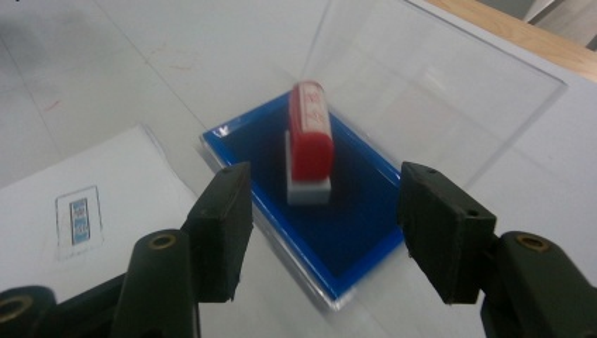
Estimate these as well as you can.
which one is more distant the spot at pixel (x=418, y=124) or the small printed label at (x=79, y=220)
spot at pixel (x=418, y=124)

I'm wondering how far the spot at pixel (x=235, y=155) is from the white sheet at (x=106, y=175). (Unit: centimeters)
9

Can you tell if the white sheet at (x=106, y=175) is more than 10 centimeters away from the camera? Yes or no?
Yes

